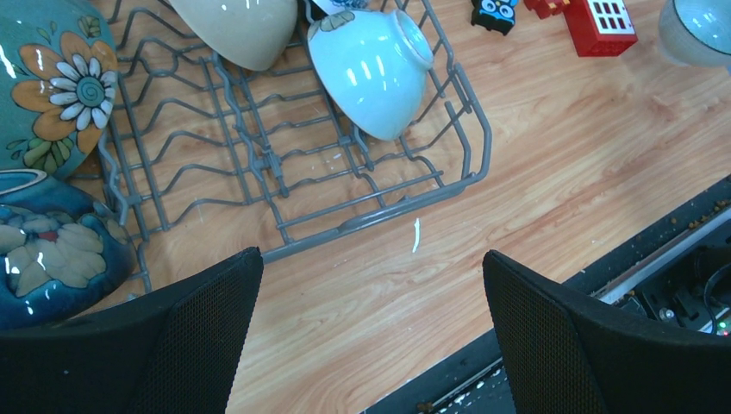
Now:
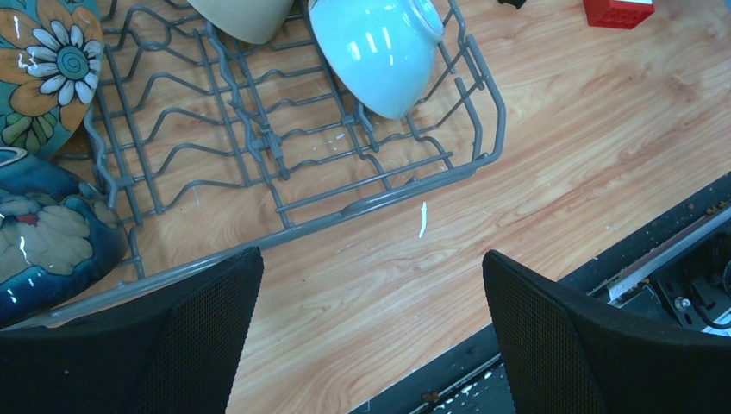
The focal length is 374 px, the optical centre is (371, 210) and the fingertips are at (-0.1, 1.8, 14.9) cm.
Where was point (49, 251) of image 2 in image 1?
[67, 266]
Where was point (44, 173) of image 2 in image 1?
[61, 193]
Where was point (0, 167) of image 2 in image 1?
[25, 188]
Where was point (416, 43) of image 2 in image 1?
[408, 70]
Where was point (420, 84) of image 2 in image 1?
[411, 108]
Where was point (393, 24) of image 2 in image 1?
[386, 53]
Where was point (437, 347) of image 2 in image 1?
[431, 357]
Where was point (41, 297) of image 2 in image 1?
[57, 309]
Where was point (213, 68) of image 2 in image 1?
[217, 93]
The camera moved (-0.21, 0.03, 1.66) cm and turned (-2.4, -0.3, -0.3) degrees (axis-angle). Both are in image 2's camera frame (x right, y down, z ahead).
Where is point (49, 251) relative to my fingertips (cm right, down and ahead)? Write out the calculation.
Match in image 1: (67, 266)
Lens distortion: small
Corrected for the turn = (67, 266) rotated by (2.4, 0.3, 0.3) degrees = (72, 248)
Parallax in x = 72 - 49 = 23 px
Pixels from centre = 72 - 371 = -299 px
Depth = (focal length × move right - pixels from centre × move ahead) / parallax = (374 × (-0.21) - (-299) × 1.66) / 23 = (-78.54 - (-496.34)) / 23 = 417.8 / 23 = 18.2 cm
Right of the camera ≈ -16.0 cm
Down from the camera ≈ 2.0 cm
From the fingertips = (right, down, depth) - fingertips = (-16.0, 2.0, 18.2) - (-0.1, 1.8, 14.9) = (-15.9, 0.2, 3.3) cm
Would the fingertips close on that exact spot? no
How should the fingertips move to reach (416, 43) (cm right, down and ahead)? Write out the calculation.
Match in image 1: (408, 70)
Lens distortion: small
Corrected for the turn = (408, 70) rotated by (2.4, 0.3, 0.3) degrees = (411, 52)
Parallax in y = 52 - 43 = 9 px, too small to triangulate
Estimated depth ≈ 26.9 cm
Right of the camera = (x - centre x) × depth / focal length = (416 - 371) × 26.9 / 374 = 3.2 cm
Down from the camera = (y - centre y) × depth / focal length = (43 - 210) × 26.9 / 374 = -12.0 cm
From the fingertips = (right, down, depth) - fingertips = (3.2, -12.0, 26.9) - (-0.1, 1.8, 14.9) = (3.3, -13.8, 12.0) cm
Would the fingertips close on that exact spot? no
